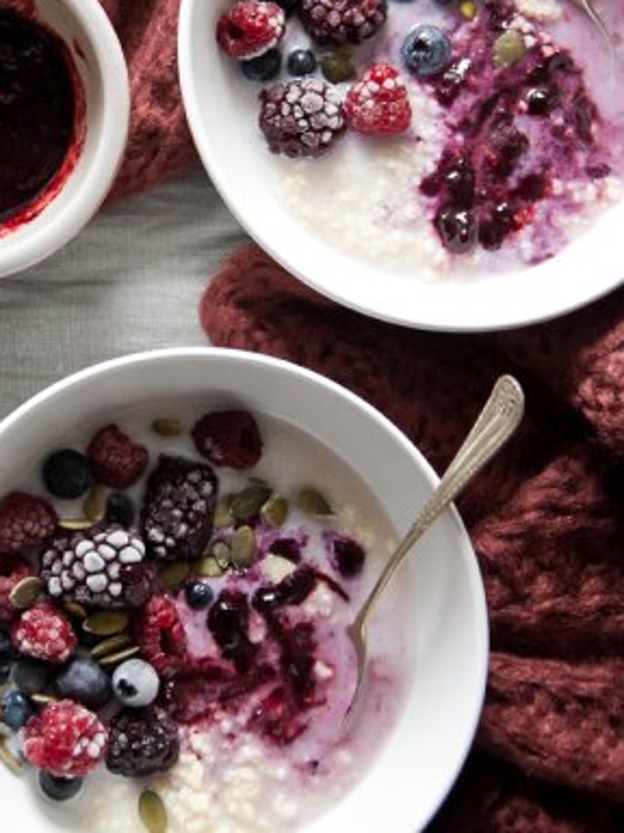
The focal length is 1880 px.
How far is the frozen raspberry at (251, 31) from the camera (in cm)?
55.5
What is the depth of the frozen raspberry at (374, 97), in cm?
55.1
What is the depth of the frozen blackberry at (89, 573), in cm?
53.7
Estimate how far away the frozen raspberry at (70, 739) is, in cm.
52.9
